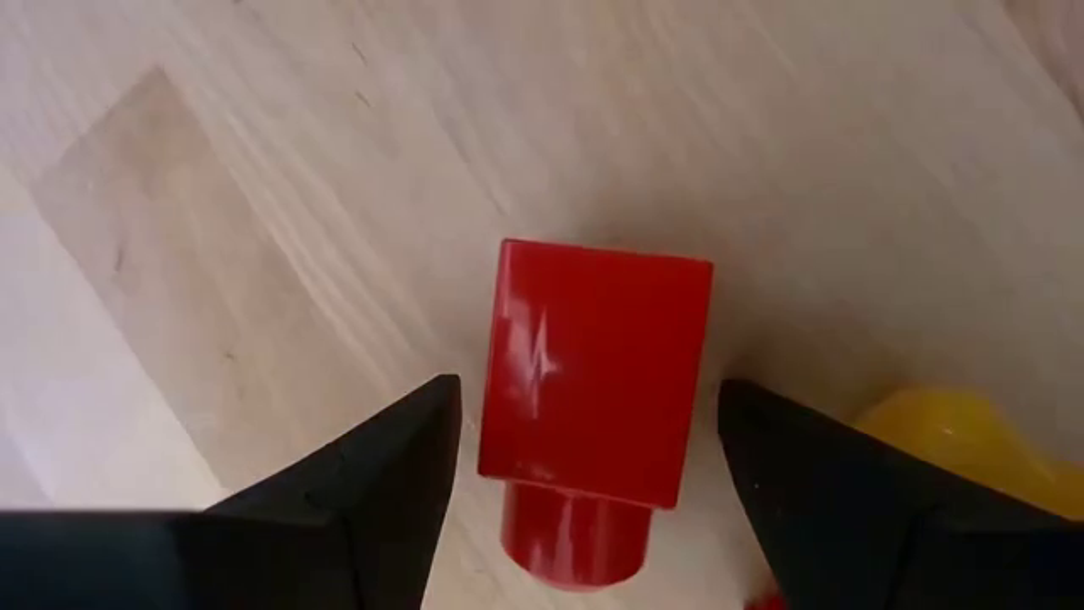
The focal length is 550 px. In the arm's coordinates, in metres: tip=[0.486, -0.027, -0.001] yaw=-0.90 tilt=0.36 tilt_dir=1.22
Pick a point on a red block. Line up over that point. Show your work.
Red block: at (591, 366)
Spot straight below the gripper: (597, 405)
Offset right in the picture ≈ 0.003 m
Offset up in the picture ≈ 0.012 m
Picture right, in the arm's axes = (cos(yaw), sin(yaw)) = (cos(-0.90), sin(-0.90)) = (0.622, -0.783)
Picture up, in the arm's axes = (-sin(yaw), cos(yaw)) = (0.783, 0.622)
Move = offset right × picture right + offset up × picture up = 0.003 × (0.622, -0.783) + 0.012 × (0.783, 0.622) = (0.011, 0.005) m
Target = tip + move = (0.486, -0.027) + (0.011, 0.005) = (0.497, -0.022) m
Length of the move = √(0.011² + 0.005²) = 0.012 m
Already lined up (within 0.02 m)? 0.012 < 0.02, so yes
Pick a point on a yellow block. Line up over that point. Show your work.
Yellow block: at (932, 443)
Spot straight below the gripper: (597, 405)
Offset right in the picture ≈ 0.054 m
Offset up in the picture ≈ -0.002 m
Picture right, in the arm's axes = (cos(yaw), sin(yaw)) = (cos(-0.90), sin(-0.90)) = (0.622, -0.783)
Picture up, in the arm's axes = (-sin(yaw), cos(yaw)) = (0.783, 0.622)
Move = offset right × picture right + offset up × picture up = 0.054 × (0.622, -0.783) + (-0.002) × (0.783, 0.622) = (0.032, -0.044) m
Target = tip + move = (0.486, -0.027) + (0.032, -0.044) = (0.518, -0.071) m
Length of the move = √(0.032² + (-0.044)²) = 0.054 m
Already lined up (within 0.02 m)? 0.054 ≥ 0.02, so no
